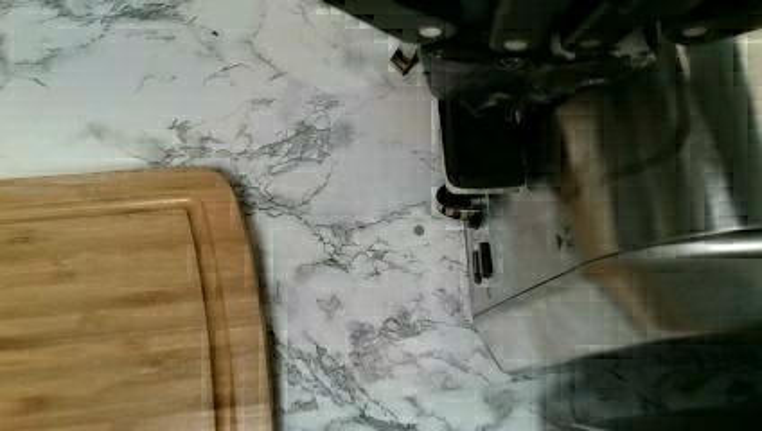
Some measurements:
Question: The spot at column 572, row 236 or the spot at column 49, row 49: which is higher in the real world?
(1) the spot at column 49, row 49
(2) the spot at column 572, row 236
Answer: 2

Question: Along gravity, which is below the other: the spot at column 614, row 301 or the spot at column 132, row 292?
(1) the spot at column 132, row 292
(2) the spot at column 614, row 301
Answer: 1

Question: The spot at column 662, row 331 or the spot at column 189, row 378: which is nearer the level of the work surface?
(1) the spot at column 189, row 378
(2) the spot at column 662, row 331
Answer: 1

